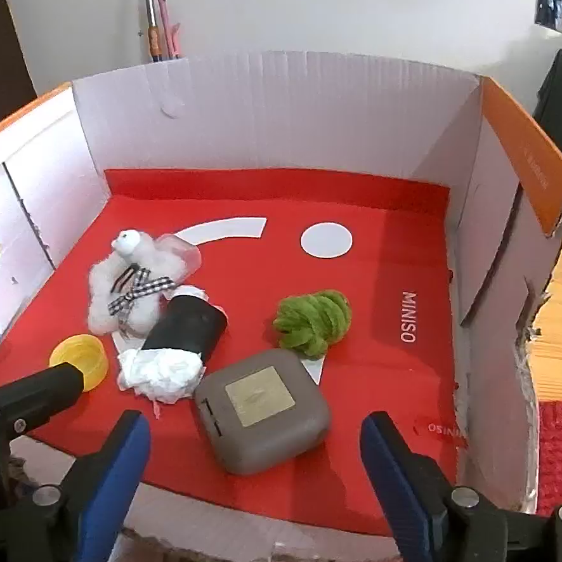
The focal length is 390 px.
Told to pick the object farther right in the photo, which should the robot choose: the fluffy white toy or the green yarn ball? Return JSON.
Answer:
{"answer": "the green yarn ball"}
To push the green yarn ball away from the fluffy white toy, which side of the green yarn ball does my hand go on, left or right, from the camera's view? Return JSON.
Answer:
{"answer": "left"}
